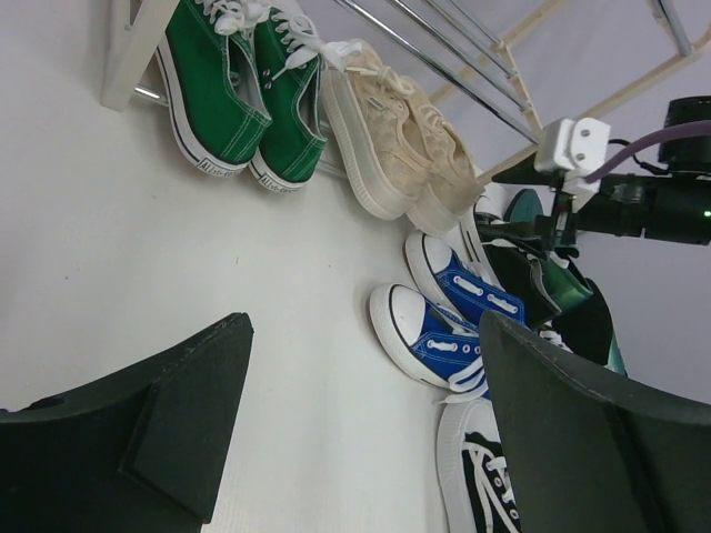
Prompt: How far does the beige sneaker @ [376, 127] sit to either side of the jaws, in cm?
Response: Right by 1.2 cm

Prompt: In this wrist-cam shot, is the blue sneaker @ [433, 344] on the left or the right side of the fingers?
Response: Right

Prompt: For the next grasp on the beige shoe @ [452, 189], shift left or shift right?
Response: Right

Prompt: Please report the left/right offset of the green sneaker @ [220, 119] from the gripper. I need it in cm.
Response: Left by 11.3 cm

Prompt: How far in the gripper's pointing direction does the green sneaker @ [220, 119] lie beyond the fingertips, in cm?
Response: About 22.2 cm

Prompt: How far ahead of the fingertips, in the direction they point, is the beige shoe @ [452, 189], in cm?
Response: About 33.1 cm

